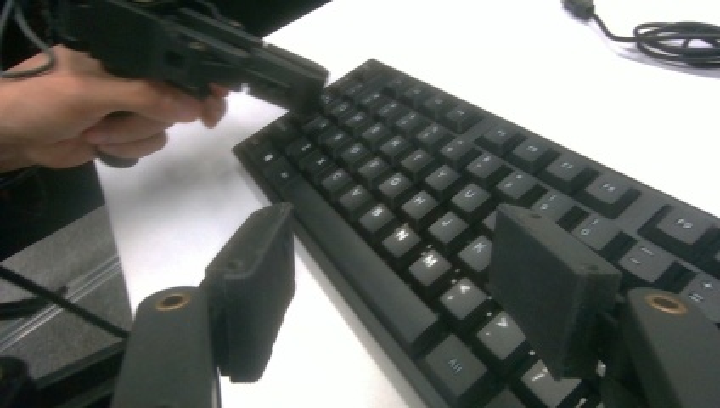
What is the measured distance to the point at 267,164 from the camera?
0.232 meters

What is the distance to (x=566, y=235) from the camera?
79mm

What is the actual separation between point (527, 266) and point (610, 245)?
0.272ft

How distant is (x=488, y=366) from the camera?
12.9cm

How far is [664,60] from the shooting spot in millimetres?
230

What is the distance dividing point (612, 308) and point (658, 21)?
29.4 centimetres

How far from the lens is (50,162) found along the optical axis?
223 mm

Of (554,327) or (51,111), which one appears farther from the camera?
(51,111)

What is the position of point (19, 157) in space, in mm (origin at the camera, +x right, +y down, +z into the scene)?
(-202, -28, 218)

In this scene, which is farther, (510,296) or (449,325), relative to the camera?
(449,325)

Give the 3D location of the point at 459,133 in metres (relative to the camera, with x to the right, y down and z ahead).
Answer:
(0.056, -0.039, 0.206)

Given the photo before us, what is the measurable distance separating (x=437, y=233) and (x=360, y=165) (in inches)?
2.65

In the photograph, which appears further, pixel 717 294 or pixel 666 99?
pixel 666 99

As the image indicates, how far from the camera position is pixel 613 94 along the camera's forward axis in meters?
0.223

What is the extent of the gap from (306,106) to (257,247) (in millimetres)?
149

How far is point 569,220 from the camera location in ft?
0.497

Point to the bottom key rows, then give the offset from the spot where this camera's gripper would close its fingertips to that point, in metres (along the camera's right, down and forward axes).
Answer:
(442, 170), offset (0.033, -0.023, 0.073)

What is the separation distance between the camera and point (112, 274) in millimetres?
1133
